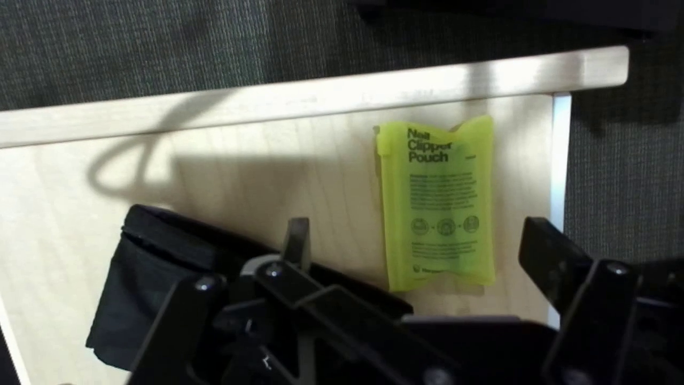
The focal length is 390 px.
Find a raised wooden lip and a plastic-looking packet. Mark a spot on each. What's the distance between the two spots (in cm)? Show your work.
Raised wooden lip: at (320, 97), depth ~ 20.4 cm
Plastic-looking packet: at (438, 206), depth ~ 20.2 cm
Gap across the image ~ 8.3 cm
Depth gap = 20.4 - 20.2 = 0.2 cm
Total distance = sqrt(gap across the image**2 + depth gap**2) = sqrt(8.3**2 + 0.2**2) = 8.3 cm
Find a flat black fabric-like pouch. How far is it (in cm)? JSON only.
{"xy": [141, 270], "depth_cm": 19.5}
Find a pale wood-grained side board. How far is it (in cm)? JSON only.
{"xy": [53, 214], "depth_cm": 22.2}
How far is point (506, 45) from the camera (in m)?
0.843
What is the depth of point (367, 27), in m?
0.825
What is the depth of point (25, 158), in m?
0.214
